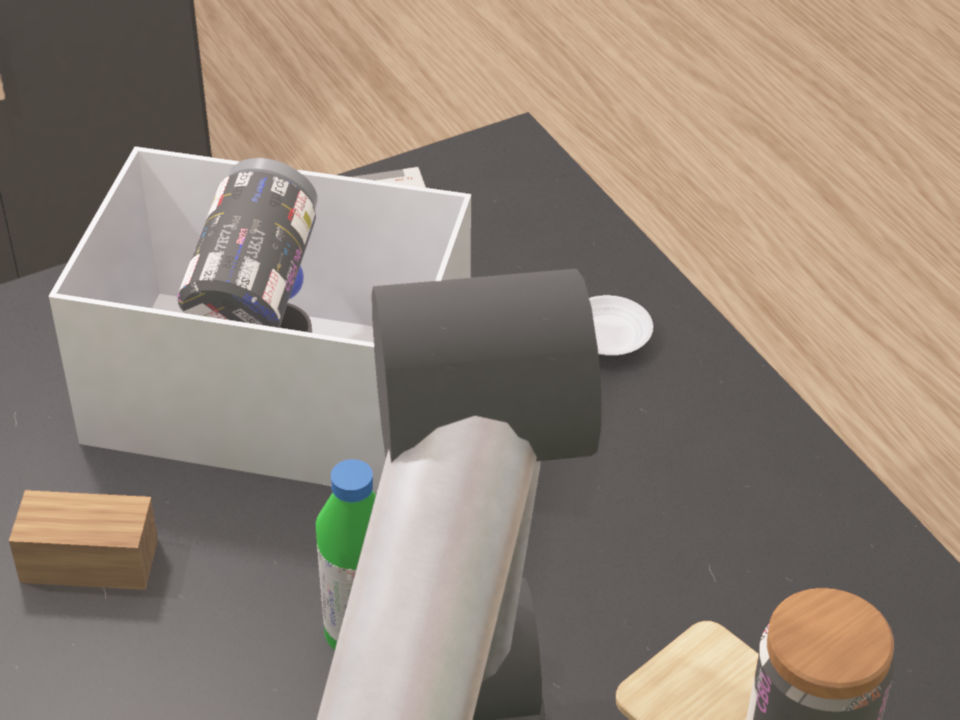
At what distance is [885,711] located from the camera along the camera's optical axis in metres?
1.40

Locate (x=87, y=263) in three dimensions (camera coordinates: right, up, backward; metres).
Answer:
(-0.325, 0.080, -1.538)

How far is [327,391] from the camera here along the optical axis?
4.866 feet

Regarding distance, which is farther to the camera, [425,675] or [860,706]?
[860,706]

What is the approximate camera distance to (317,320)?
1705 mm

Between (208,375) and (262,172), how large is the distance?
0.17 metres

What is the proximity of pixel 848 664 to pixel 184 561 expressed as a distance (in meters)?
0.64

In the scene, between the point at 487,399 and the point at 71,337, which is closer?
the point at 487,399

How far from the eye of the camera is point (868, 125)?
3.31 m

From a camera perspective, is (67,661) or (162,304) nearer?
(67,661)

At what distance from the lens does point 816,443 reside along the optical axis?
1601 millimetres

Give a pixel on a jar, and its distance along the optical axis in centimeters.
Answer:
(251, 245), 148.1 centimeters

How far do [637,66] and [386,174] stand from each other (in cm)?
170.7

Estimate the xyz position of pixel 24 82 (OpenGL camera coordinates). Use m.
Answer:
(-0.664, 0.404, -2.704)

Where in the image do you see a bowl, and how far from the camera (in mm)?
[619,325], 1702 mm

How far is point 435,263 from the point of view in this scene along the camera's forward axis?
1.63 meters

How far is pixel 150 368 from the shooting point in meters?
1.51

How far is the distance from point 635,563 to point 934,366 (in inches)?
58.60

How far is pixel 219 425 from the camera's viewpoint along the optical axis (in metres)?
1.54
